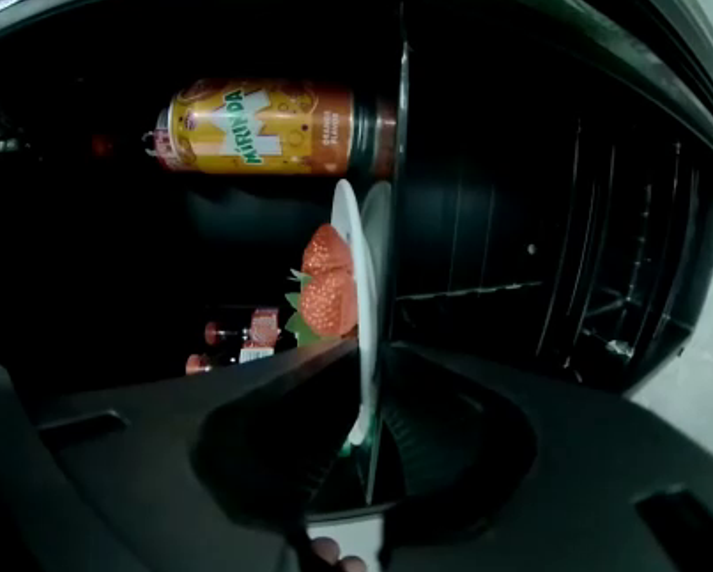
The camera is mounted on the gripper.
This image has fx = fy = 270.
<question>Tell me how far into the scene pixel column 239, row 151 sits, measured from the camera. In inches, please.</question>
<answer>5.3 in</answer>
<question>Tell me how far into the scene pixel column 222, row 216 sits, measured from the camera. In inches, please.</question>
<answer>12.0 in</answer>
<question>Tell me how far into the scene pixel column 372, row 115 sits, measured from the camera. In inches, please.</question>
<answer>5.2 in</answer>
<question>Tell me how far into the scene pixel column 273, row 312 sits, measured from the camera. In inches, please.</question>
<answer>13.3 in</answer>
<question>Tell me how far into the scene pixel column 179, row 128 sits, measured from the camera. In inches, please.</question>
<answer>4.8 in</answer>
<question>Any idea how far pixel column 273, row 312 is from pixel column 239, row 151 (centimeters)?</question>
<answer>23.5 cm</answer>
